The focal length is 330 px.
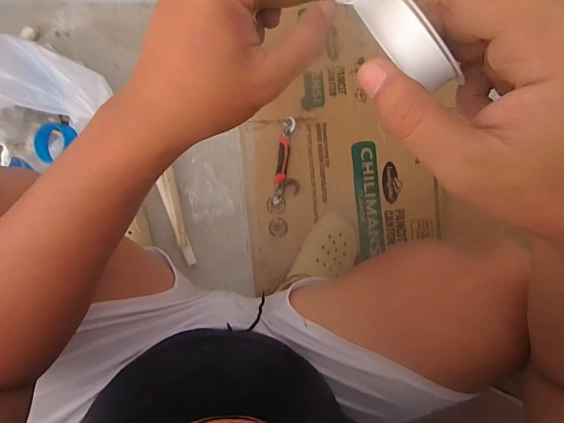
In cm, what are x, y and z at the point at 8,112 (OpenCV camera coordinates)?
(-48.5, -17.7, 58.7)

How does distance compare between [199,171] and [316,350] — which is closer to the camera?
[316,350]

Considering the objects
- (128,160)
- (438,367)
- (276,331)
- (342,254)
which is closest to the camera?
(128,160)

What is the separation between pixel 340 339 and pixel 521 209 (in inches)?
11.66

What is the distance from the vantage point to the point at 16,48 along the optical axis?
0.539 m

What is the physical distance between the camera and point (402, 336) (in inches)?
14.17

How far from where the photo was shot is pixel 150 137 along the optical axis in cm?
18.5

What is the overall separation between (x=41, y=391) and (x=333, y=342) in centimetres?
31.5

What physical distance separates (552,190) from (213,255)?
637mm

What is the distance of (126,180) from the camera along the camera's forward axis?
0.198m

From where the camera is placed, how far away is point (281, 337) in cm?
43.7

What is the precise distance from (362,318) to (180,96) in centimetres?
31.7

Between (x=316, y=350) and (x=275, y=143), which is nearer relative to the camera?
(x=316, y=350)

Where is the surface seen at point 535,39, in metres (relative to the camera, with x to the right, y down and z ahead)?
(0.084, -0.057, 0.110)

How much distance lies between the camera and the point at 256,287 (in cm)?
72.5

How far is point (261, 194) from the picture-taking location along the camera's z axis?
0.727 m

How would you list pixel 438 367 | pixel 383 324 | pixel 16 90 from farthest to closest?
pixel 16 90 > pixel 383 324 > pixel 438 367

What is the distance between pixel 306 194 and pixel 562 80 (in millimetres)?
635

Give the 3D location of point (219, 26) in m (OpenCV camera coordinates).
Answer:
(-0.032, -0.095, 0.170)

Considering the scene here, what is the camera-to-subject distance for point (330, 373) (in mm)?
386

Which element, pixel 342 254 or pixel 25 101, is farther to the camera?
pixel 342 254

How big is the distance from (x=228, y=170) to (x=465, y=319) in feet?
1.735

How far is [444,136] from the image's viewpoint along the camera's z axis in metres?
0.138
